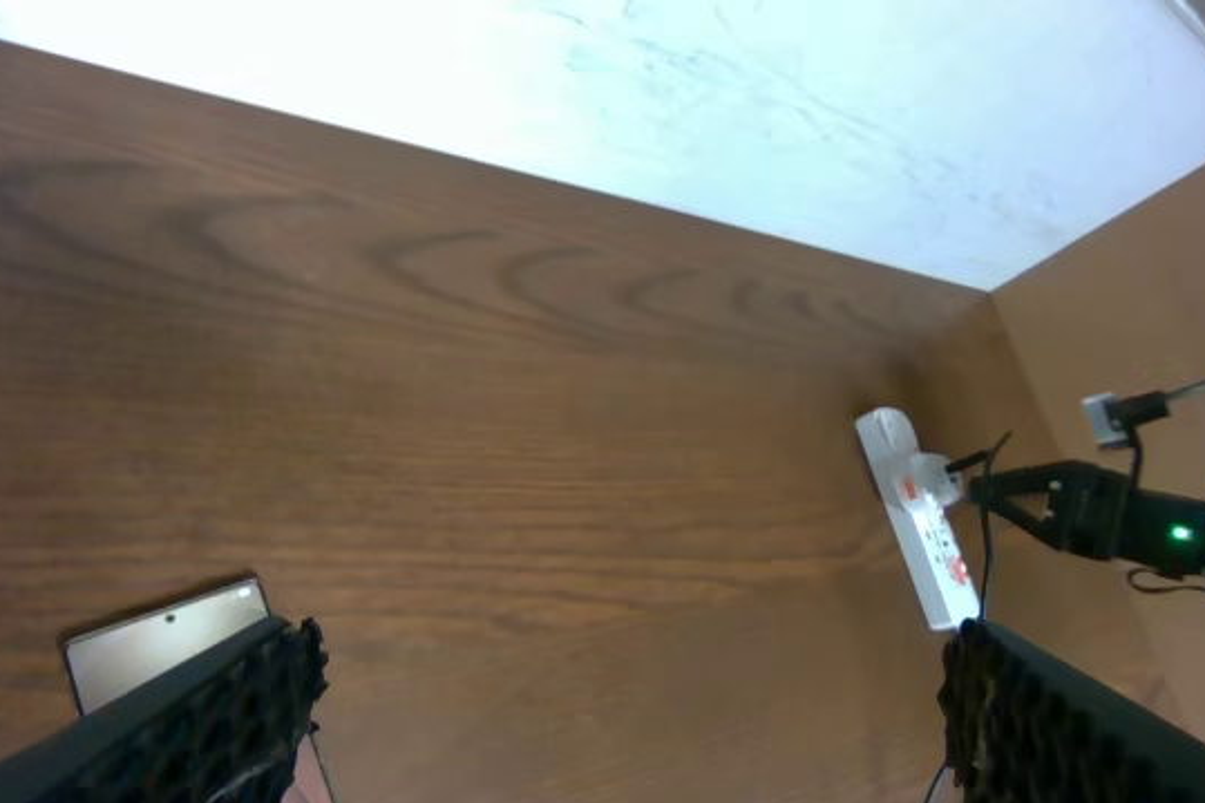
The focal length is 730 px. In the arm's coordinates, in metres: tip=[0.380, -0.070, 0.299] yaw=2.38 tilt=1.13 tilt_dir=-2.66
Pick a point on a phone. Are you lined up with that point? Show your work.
Phone: pixel (124, 652)
Where the gripper would land if it went straight down: (220, 800)
Gap right in the image ≈ -0.054 m
Gap up in the image ≈ 0.052 m
Image right, in the arm's axes = (cos(yaw), sin(yaw)) = (cos(2.38), sin(2.38)) = (-0.724, 0.690)
Image up, in the arm's axes = (-sin(yaw), cos(yaw)) = (-0.690, -0.724)
Move = gap right * image right + gap up * image up = -0.054 * (-0.724, 0.690) + 0.052 * (-0.690, -0.724) = (0.003, -0.075) m
Goal = tip + move = (0.380, -0.070) + (0.003, -0.075) = (0.383, -0.145) m
Distance to move = sqrt(0.003^2 + (-0.075)^2) = 0.075 m
Lined up (within 0.02 m)? 0.075 >= 0.02, so no
